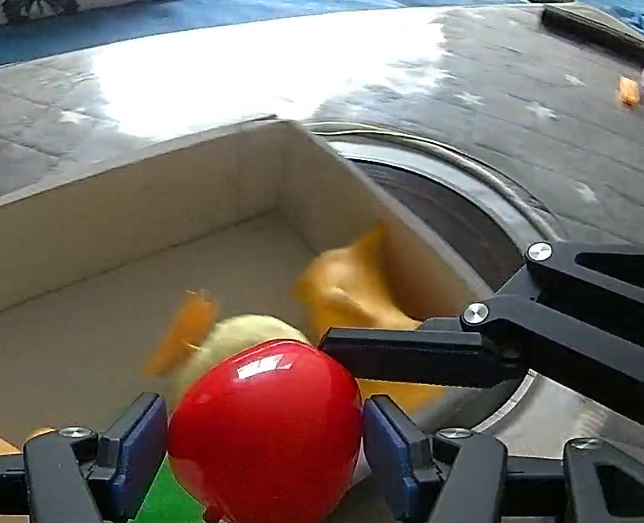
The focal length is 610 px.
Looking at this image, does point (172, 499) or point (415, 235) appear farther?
point (415, 235)

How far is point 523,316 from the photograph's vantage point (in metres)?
0.153

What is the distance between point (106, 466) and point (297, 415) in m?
0.052

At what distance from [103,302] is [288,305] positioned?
0.328 feet

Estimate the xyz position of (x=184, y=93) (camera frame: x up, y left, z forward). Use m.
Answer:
(0.139, 0.112, 0.477)

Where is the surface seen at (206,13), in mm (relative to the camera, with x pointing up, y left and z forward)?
(583, 261, 1318)

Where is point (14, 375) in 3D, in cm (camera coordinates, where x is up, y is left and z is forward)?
(-5.7, 15.2, 27.0)

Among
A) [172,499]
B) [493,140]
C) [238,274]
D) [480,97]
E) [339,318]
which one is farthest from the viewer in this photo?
[480,97]

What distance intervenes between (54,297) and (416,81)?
1.213ft

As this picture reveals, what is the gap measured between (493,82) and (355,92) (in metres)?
0.147

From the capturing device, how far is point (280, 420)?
0.462 feet

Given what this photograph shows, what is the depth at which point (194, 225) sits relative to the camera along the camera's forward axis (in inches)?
13.60

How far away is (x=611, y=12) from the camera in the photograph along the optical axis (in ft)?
5.520

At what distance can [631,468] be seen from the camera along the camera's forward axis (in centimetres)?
8.2

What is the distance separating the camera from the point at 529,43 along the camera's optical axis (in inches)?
24.79

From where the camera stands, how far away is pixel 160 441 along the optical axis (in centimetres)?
13.1

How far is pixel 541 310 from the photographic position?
0.501 ft

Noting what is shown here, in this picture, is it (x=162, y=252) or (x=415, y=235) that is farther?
(x=162, y=252)

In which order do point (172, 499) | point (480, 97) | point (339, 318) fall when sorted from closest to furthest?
1. point (172, 499)
2. point (339, 318)
3. point (480, 97)

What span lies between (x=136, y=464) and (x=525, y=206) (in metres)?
0.371

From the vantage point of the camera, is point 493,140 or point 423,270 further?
point 493,140

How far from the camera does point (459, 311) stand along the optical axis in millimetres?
272

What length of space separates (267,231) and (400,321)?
0.416 ft
